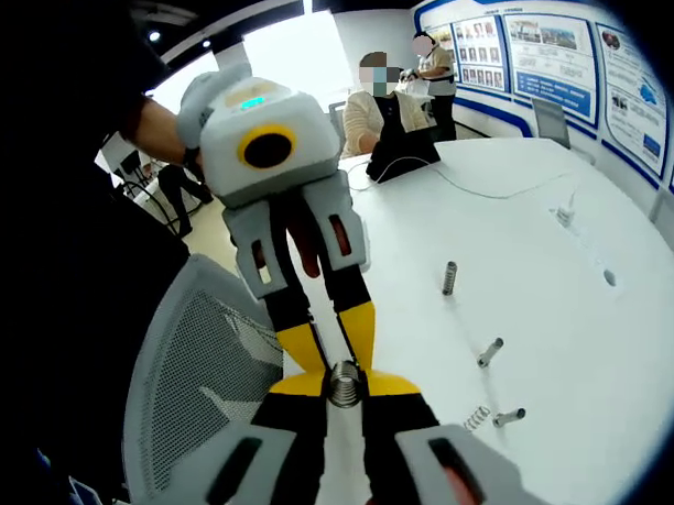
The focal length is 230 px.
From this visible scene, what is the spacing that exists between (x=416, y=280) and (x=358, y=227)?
22.7 cm

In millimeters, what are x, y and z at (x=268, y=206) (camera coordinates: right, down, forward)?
(-43, -29, 137)

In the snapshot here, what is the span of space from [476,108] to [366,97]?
2.602 m

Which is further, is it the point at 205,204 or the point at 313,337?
the point at 205,204

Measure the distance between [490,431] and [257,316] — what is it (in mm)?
348

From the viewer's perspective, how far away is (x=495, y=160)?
546 mm

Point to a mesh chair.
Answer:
(209, 353)

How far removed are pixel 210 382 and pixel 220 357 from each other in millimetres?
39

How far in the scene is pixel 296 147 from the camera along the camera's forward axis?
0.328 ft

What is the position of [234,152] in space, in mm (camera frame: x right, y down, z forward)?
(-46, -45, 90)

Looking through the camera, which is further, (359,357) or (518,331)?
(518,331)

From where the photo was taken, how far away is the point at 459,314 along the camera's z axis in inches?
10.54

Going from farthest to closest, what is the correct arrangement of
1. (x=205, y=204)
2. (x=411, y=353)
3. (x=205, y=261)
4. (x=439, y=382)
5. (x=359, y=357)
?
(x=205, y=204), (x=205, y=261), (x=411, y=353), (x=439, y=382), (x=359, y=357)

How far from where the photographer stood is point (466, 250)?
34.1 cm

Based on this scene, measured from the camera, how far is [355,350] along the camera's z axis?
120mm

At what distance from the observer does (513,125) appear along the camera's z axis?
1796mm

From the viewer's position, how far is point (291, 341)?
0.121m

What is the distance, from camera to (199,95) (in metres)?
0.083
